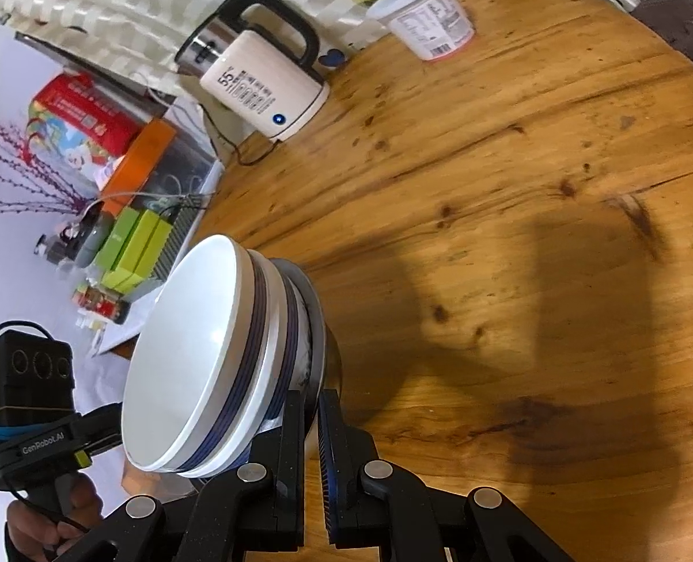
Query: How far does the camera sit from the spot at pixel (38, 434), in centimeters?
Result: ~12.8 cm
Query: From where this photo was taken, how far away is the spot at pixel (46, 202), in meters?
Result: ~0.824 m
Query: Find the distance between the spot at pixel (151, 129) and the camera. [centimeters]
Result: ~72.5 cm
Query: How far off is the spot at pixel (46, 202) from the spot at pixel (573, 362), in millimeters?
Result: ~1305 mm
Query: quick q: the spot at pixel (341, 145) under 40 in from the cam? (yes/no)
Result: yes
